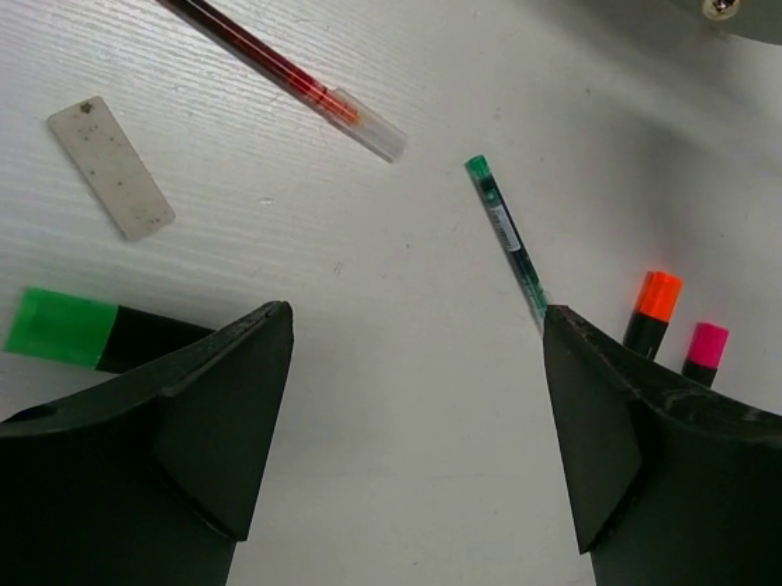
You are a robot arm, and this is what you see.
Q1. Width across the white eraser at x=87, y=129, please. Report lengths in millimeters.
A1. About 21mm, judging by the image.

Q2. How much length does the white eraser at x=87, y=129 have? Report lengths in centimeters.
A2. Around 5.4cm, longest side.

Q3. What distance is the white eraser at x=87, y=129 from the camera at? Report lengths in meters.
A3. 0.207m.

